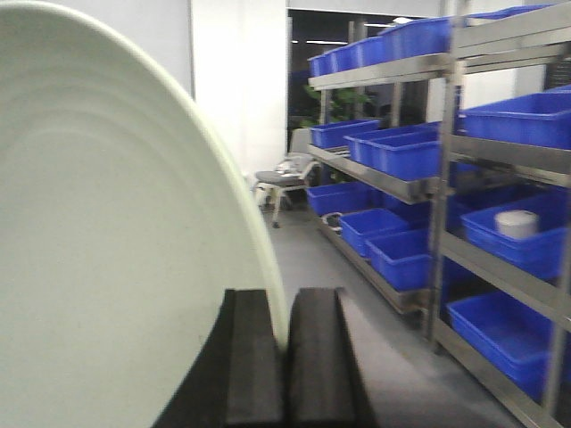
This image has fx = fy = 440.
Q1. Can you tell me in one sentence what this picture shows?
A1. A large, pale greenish-white, rounded object is held up close to the camera by a dark gripper, with metal shelves of blue bins along an aisle behind it.

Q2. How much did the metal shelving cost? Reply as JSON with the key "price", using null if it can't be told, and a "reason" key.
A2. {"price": null, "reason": "The photo doesn't show what the shelving cost."}

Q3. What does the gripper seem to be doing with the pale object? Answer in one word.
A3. Holding

Q4. between the point at (x=417, y=269) and the point at (x=45, y=37) which is further from camera
A4. That's the point at (x=417, y=269).

Q5. which is nearer, the point at (x=389, y=211) or the point at (x=102, y=267)
A5. The point at (x=102, y=267).

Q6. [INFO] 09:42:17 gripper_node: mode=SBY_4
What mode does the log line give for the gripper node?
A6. The log line gives the mode as SBY_4.

